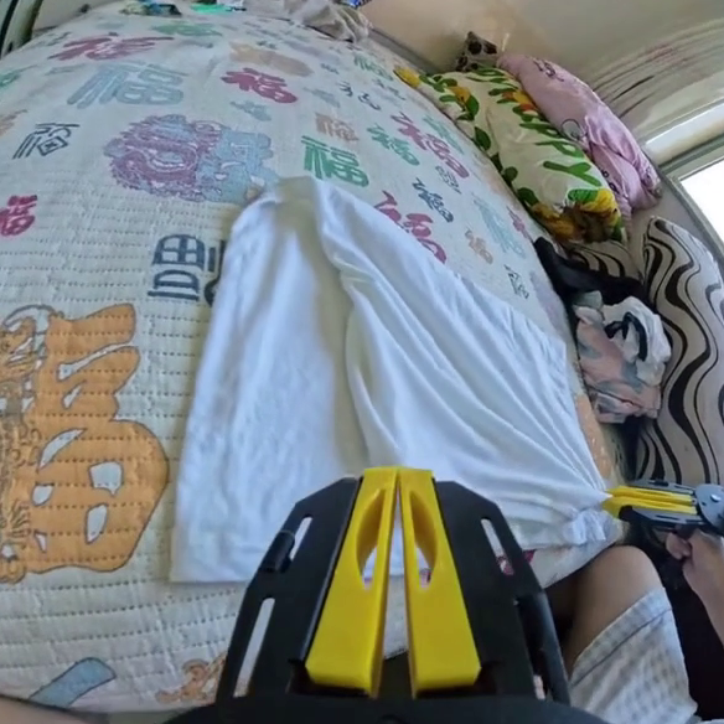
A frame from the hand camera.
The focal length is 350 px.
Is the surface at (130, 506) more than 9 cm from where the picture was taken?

Yes.

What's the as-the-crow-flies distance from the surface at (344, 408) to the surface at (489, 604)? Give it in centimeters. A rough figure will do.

Approximately 21 cm.

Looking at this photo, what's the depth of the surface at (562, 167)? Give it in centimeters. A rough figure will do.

Approximately 94 cm.

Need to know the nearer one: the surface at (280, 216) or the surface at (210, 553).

The surface at (210, 553).

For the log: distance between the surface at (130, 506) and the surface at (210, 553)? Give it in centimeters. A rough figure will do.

Approximately 5 cm.

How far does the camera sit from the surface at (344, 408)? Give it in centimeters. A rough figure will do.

Approximately 26 cm.

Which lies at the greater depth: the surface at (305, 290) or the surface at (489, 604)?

The surface at (305, 290).

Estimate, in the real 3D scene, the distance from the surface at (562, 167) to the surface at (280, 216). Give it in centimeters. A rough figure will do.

Approximately 105 cm.

